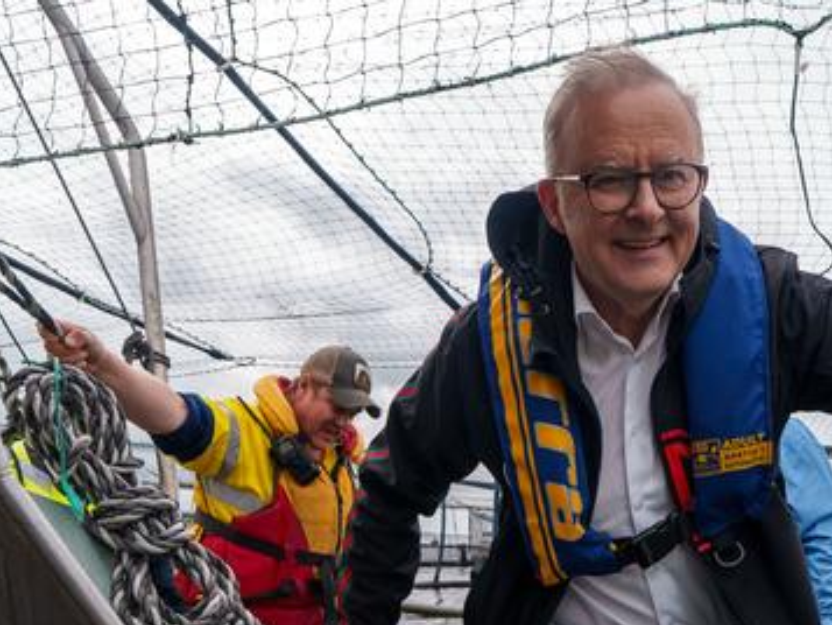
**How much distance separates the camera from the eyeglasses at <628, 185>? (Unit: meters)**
0.968 meters.

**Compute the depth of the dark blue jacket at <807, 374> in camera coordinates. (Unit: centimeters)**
104.0 centimeters.

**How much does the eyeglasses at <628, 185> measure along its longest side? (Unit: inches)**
5.5 inches.

